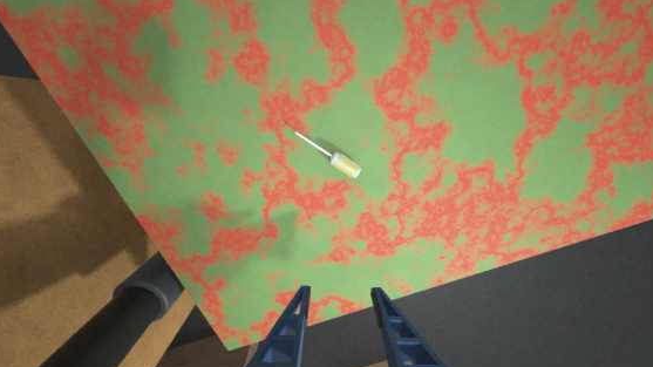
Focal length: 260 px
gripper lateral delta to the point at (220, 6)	Left by 0.14 m.
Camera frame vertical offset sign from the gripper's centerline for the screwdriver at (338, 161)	Up.
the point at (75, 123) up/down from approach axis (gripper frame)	Up by 0.09 m.
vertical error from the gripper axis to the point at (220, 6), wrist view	Up by 0.22 m.
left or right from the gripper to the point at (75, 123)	Left.
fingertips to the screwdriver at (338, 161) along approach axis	0.25 m.
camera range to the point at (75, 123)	0.35 m.
